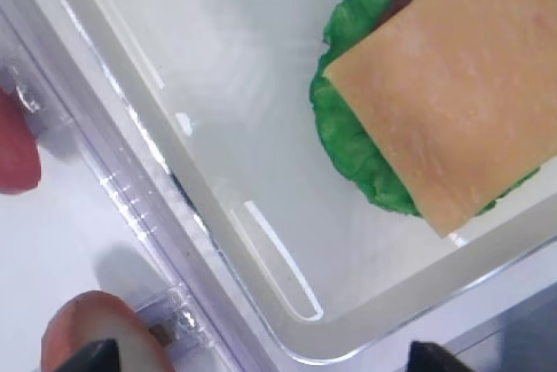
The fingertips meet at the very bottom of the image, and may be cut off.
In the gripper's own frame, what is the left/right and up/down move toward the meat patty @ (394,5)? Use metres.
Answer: 0.054 m right / 0.072 m up
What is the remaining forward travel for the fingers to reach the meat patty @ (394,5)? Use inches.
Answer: ~5.5 in
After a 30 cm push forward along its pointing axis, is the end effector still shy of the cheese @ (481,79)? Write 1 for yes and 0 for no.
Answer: 0
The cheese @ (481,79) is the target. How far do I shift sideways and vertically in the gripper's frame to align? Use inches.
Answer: 3.4 in right / 1.8 in up
